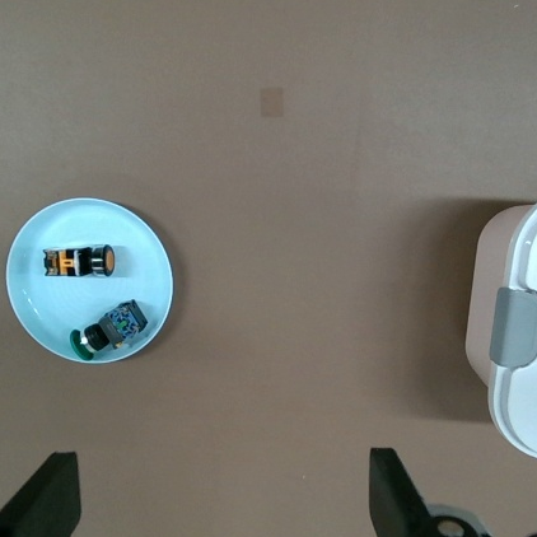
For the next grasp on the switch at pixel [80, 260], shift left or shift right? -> left
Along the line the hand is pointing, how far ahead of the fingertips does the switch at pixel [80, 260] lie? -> 14.1 in
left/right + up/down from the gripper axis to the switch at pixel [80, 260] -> 7.0 in to the left and 1.7 in up
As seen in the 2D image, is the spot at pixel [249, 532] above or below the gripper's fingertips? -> below
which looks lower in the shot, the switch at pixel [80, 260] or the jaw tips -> the jaw tips
